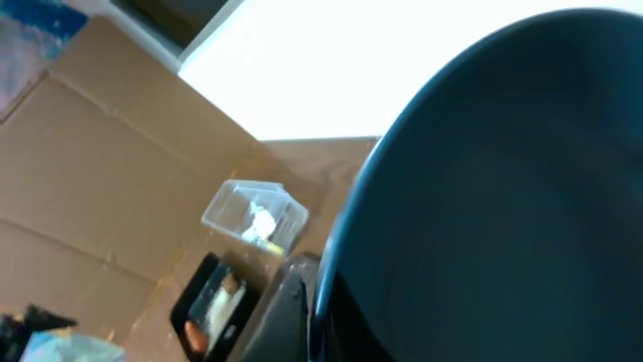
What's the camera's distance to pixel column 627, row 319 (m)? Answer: Around 0.148 m
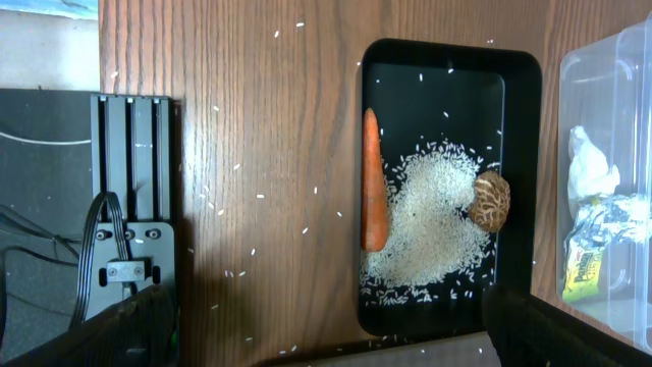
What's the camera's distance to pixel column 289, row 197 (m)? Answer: Around 0.319 m
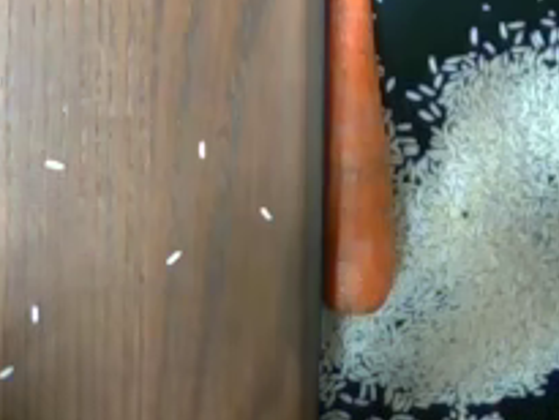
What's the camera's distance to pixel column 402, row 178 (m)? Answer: Around 0.339 m
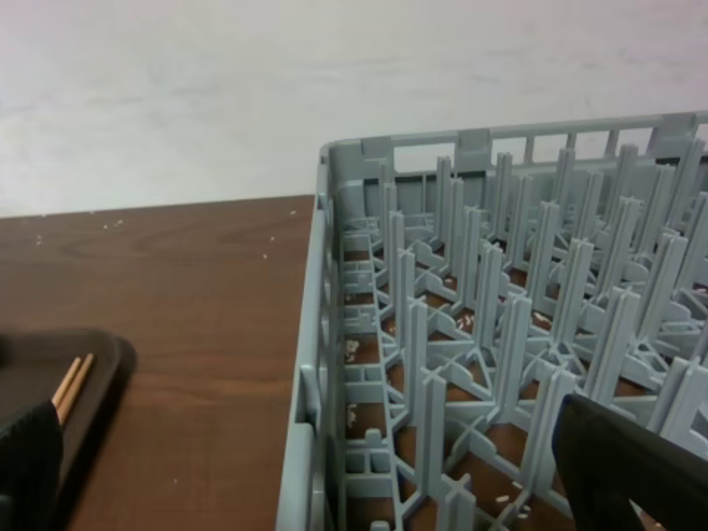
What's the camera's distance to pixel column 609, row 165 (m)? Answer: Around 0.492 m
